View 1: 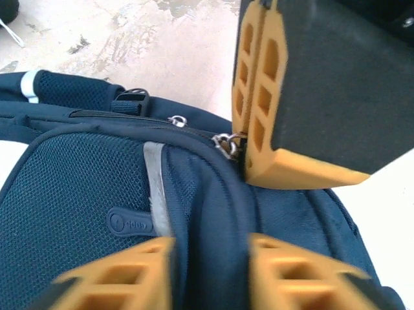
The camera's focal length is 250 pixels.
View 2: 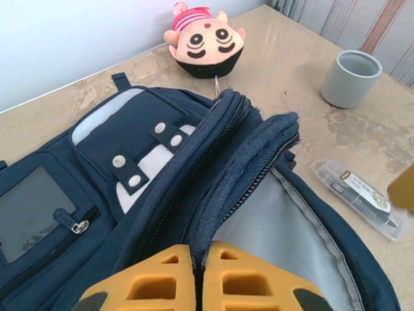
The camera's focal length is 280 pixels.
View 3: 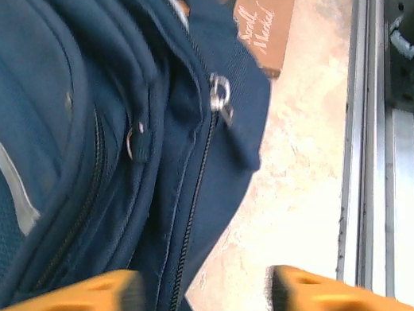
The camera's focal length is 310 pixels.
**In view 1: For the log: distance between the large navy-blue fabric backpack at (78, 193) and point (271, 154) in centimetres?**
8.3 cm

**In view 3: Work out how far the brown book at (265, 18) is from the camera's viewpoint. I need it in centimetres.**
34.5 cm

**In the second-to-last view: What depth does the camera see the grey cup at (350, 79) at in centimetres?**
46.1 cm

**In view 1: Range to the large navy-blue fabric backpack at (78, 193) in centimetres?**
10.7 cm

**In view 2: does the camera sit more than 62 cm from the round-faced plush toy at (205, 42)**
nope

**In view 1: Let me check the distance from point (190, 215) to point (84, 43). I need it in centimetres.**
33.1 cm

